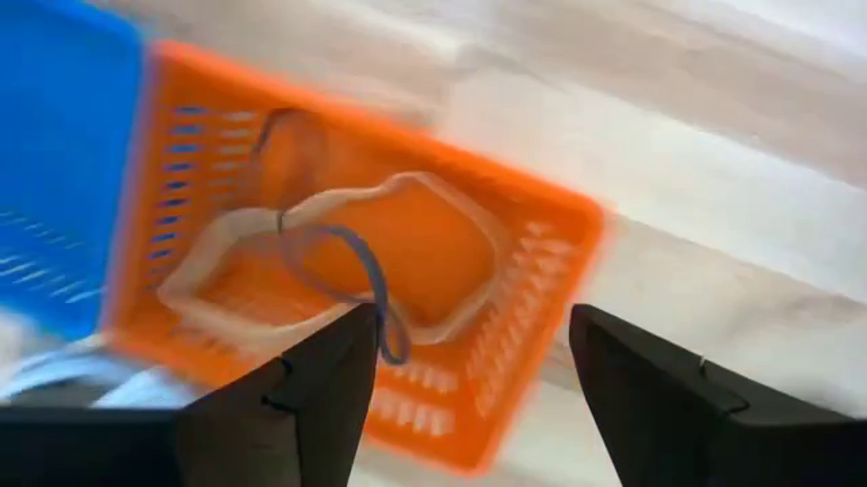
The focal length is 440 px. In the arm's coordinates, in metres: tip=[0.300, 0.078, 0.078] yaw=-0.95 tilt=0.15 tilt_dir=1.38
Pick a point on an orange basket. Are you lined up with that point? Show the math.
Orange basket: pixel (447, 398)
Going straight down, the gripper lands at: (479, 237)
Offset right in the image ≈ -0.011 m
Offset up in the image ≈ -0.067 m
Image right, in the arm's axes = (cos(yaw), sin(yaw)) = (cos(-0.95), sin(-0.95)) = (0.582, -0.813)
Image up, in the arm's axes = (-sin(yaw), cos(yaw)) = (0.813, 0.582)
Move = offset right · image right + offset up · image up = -0.011 · (0.582, -0.813) + (-0.067) · (0.813, 0.582) = (-0.061, -0.030) m
Goal = tip + move = (0.300, 0.078) + (-0.061, -0.030) = (0.239, 0.048) m
Distance to move = √((-0.061)² + (-0.030)²) = 0.068 m
Lined up (within 0.02 m)? 0.068 ≥ 0.02, so no
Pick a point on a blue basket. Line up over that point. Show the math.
Blue basket: pixel (71, 48)
Going straight down, the gripper lands at: (479, 237)
Offset right in the image ≈ -0.176 m
Offset up in the image ≈ 0.080 m
Image right, in the arm's axes = (cos(yaw), sin(yaw)) = (cos(-0.95), sin(-0.95)) = (0.582, -0.813)
Image up, in the arm's axes = (-sin(yaw), cos(yaw)) = (0.813, 0.582)
Move = offset right · image right + offset up · image up = -0.176 · (0.582, -0.813) + 0.080 · (0.813, 0.582) = (-0.037, 0.190) m
Goal = tip + move = (0.300, 0.078) + (-0.037, 0.190) = (0.263, 0.268) m
Distance to move = √((-0.037)² + 0.190²) = 0.194 m
Lined up before the move (within 0.02 m)? 0.194 ≥ 0.02, so no
